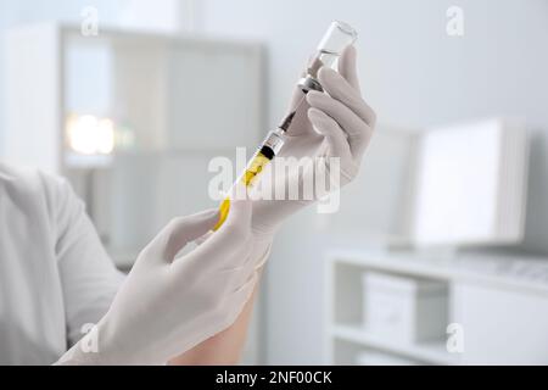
Given point <207, 311> and point <60, 258>, the farther one from the lens is point <60, 258>.
The depth at the white latex glove at pixel <175, 293> is 78.9 centimeters.
Measured from the camera, the vial is 83.5 centimeters away.
Measured in 3D, the distance from the white latex glove at pixel <175, 293> to the vial at pixel <328, 53> is 19.7 centimeters.
The distance from the camera to point <316, 81> is 84.4 centimeters.
The camera is separated from point <174, 294> by 78.9 centimeters.
Measured point to point, point <60, 258> and point <207, 311> are 28.9 centimeters apart.
